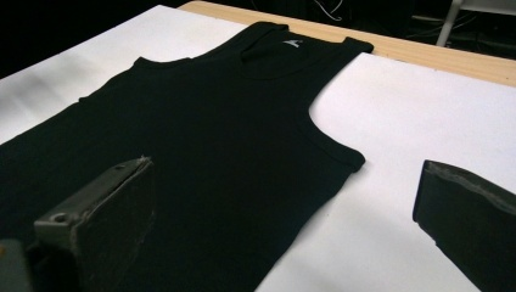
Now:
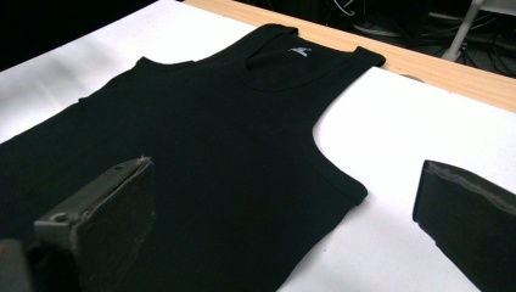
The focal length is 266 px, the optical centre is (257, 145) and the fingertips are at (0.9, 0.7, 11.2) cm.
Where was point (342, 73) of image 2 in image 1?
[333, 60]
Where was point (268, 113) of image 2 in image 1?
[265, 98]
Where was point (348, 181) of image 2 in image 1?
[345, 151]
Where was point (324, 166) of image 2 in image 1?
[321, 140]
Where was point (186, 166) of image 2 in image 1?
[187, 151]
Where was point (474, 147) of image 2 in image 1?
[464, 117]
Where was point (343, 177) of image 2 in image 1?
[341, 148]
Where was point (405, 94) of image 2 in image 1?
[395, 74]
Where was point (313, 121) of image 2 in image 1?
[308, 102]
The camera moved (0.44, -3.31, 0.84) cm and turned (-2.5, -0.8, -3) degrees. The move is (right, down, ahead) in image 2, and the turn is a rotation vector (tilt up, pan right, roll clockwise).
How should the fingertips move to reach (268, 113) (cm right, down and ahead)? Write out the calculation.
Match in image 1: (265, 98)
Lens distortion: small
Corrected for the turn = (265, 98) rotated by (2.5, 0.8, 3) degrees = (272, 86)
Shift in y = 86 − 113 = -27 px
Pixels from centre = 86 − 145 = -59 px
Depth = (focal length × move down − pixels from centre × move ahead) ÷ shift = (266 × (-3.31) − (-59) × 0.84) ÷ (-27) = (-880.46 − (-49.56)) ÷ (-27) = -830.9 ÷ (-27) = 30.8 cm
Right of the camera = (x − centre x) × depth ÷ focal length = (268 − 257) × 30.8 ÷ 266 = 1.3 cm
Down from the camera = (y − centre y) × depth ÷ focal length = (113 − 145) × 30.8 ÷ 266 = -3.7 cm
From the fingertips = (right, down, depth) − fingertips = (1.3, -3.7, 30.8) − (0.9, 0.7, 11.2) = (0.4, -4.4, 19.6) cm
Between the fingers? no
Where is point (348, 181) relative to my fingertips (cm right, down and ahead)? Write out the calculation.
Match in image 1: (345, 151)
Lens distortion: small
Corrected for the turn = (345, 151) rotated by (2.5, 0.8, 3) degrees = (349, 144)
Shift in y = 144 − 181 = -37 px
Pixels from centre = 144 − 145 = -1 px
Depth = (focal length × move down − pixels from centre × move ahead) ÷ shift = (266 × (-3.31) − (-1) × 0.84) ÷ (-37) = (-880.46 − (-0.84)) ÷ (-37) = -879.62 ÷ (-37) = 23.8 cm
Right of the camera = (x − centre x) × depth ÷ focal length = (348 − 257) × 23.8 ÷ 266 = 8.1 cm
Down from the camera = (y − centre y) × depth ÷ focal length = (181 − 145) × 23.8 ÷ 266 = 3.2 cm
From the fingertips = (right, down, depth) − fingertips = (8.1, 3.2, 23.8) − (0.9, 0.7, 11.2) = (7.2, 2.5, 12.6) cm
Between the fingers? no
